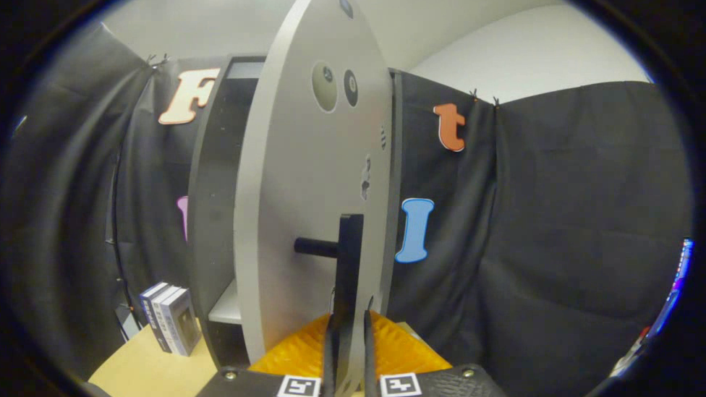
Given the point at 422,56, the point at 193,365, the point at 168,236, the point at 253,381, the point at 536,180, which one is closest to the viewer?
the point at 253,381

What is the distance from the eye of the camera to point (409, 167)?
1020mm

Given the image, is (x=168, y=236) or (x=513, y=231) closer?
(x=168, y=236)

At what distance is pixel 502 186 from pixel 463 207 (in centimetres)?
28.5

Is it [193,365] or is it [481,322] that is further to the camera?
[481,322]

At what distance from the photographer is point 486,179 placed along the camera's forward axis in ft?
3.657

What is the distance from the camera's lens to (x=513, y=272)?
3.012 feet

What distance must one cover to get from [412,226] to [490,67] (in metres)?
1.468

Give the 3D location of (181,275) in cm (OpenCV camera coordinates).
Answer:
(-59.9, 28.6, 62.7)

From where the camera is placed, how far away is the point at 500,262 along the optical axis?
1009 mm

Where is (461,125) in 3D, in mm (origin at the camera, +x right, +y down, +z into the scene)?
(563, -451, 1099)

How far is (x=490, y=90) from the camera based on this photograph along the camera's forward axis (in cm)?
125.9

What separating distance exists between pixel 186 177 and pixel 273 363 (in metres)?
0.803

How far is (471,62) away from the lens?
1.430 m

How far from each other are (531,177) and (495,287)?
26.45 inches

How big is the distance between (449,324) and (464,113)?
135.8 cm

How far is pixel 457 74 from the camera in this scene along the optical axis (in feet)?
5.180

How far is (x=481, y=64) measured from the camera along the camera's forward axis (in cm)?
132.9

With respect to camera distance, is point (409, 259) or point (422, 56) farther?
point (422, 56)

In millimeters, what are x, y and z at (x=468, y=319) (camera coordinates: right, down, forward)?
(668, 774, 1072)

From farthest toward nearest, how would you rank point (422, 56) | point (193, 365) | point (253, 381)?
point (422, 56), point (193, 365), point (253, 381)

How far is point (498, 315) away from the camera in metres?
0.904

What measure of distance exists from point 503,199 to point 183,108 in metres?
1.543
